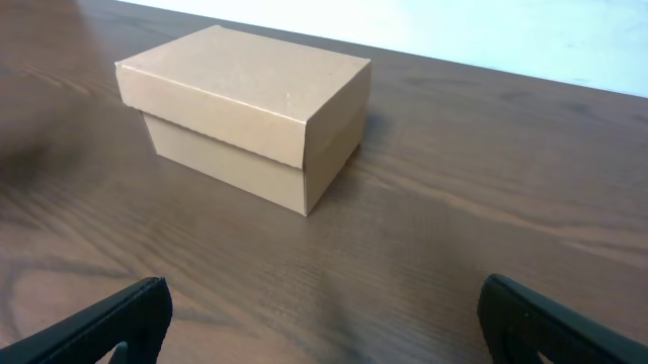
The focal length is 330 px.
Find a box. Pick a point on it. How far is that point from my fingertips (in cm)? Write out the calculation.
Where the fingertips would meet: at (320, 301), depth ≈ 9.5 cm
Box: at (250, 100), depth ≈ 24.8 cm
Forward = object depth - fingertip depth = 24.8 - 9.5 = 15.3 cm
Right of the fingertips ≈ -5.3 cm
Down from the fingertips ≈ -9.5 cm
Distance = √(forward² + right² + down²) = √(15.3² + (-5.3)² + (-9.5)²) = 18.8 cm
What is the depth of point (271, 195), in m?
0.308
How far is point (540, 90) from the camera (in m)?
0.489
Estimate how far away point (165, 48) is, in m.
0.316
